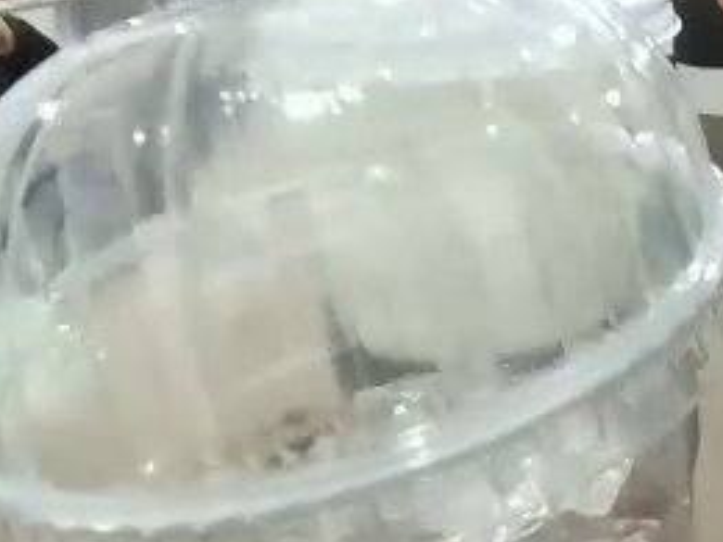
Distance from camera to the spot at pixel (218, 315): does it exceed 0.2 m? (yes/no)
No.
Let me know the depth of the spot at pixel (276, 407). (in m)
0.078 m.
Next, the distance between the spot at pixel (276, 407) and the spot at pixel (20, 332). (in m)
0.024 m.
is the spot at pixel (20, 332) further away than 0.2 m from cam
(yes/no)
No.
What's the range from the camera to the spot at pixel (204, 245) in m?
0.078 m.
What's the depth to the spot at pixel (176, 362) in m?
0.079 m.
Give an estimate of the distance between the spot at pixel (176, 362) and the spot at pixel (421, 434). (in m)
0.020 m.
